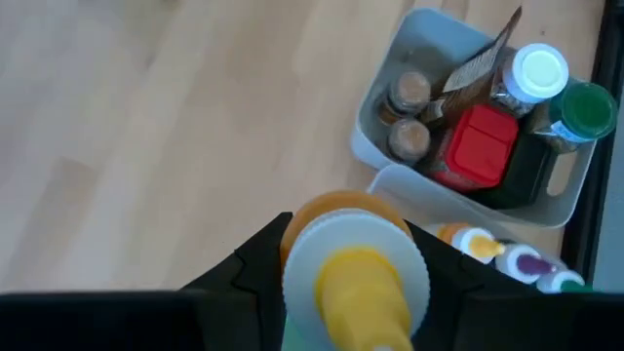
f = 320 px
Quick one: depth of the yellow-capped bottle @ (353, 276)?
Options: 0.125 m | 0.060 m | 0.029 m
0.060 m
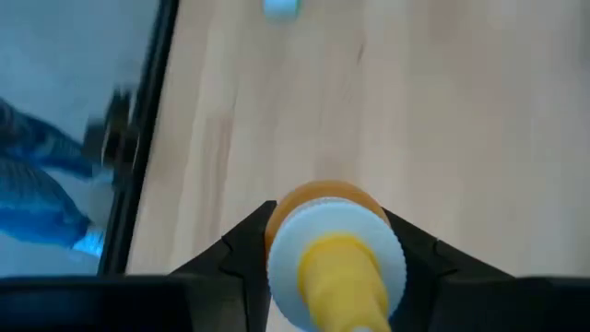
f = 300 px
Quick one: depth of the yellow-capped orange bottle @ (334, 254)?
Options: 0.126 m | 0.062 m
0.062 m
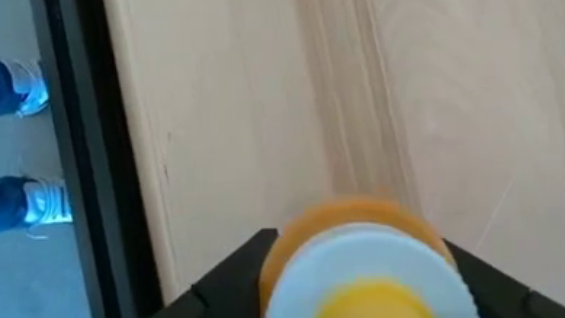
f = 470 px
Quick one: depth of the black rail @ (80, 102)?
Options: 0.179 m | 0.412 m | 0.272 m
0.179 m
